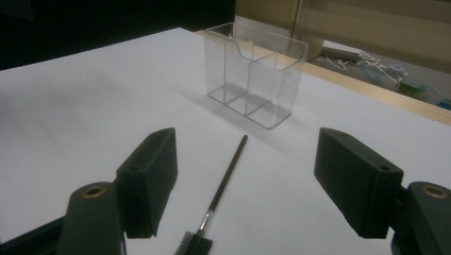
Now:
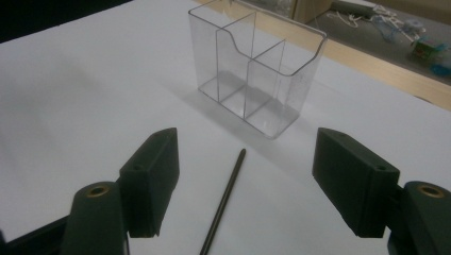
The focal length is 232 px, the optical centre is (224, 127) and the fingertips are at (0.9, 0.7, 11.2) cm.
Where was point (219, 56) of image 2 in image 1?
[226, 66]
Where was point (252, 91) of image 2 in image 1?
[252, 97]
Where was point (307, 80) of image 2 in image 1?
[295, 79]
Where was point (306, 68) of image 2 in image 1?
[294, 67]
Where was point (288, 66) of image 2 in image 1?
[281, 66]
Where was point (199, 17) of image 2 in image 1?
[212, 33]
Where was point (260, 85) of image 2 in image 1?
[258, 92]
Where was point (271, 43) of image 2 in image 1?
[267, 53]
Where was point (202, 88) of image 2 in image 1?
[211, 94]
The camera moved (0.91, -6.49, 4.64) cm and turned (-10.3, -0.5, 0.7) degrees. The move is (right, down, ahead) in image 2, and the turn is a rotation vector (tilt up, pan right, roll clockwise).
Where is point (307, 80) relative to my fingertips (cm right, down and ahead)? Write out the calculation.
In image 1: (295, 79)
Lens distortion: small
With the camera's turn undone = (295, 79) rotated by (10.3, 0.5, -0.7) degrees = (300, 32)
Shift in y = 32 − 80 = -48 px
Pixels from centre = 32 − 127 = -95 px
Depth = (focal length × move down − pixels from centre × move ahead) / shift = (232 × (-6.49) − (-95) × 4.64) / (-48) = (-1505.68 − (-440.8)) / (-48) = -1064.88 / (-48) = 22.2 cm
Right of the camera = (x − centre x) × depth / focal length = (307 − 224) × 22.2 / 232 = 7.9 cm
Down from the camera = (y − centre y) × depth / focal length = (80 − 127) × 22.2 / 232 = -4.5 cm
From the fingertips = (right, down, depth) − fingertips = (7.9, -4.5, 22.2) − (0.9, 0.7, 11.2) = (7.0, -5.2, 11.0) cm
Between the fingers? no
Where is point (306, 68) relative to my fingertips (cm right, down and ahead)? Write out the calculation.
In image 1: (294, 67)
Lens distortion: small
With the camera's turn undone = (294, 67) rotated by (10.3, 0.5, -0.7) degrees = (300, 19)
Shift in y = 19 − 68 = -49 px
Pixels from centre = 19 − 127 = -108 px
Depth = (focal length × move down − pixels from centre × move ahead) / shift = (232 × (-6.49) − (-108) × 4.64) / (-49) = (-1505.68 − (-501.12)) / (-49) = -1004.56 / (-49) = 20.5 cm
Right of the camera = (x − centre x) × depth / focal length = (306 − 224) × 20.5 / 232 = 7.2 cm
Down from the camera = (y − centre y) × depth / focal length = (68 − 127) × 20.5 / 232 = -5.2 cm
From the fingertips = (right, down, depth) − fingertips = (7.2, -5.2, 20.5) − (0.9, 0.7, 11.2) = (6.3, -5.9, 9.3) cm
Between the fingers? no
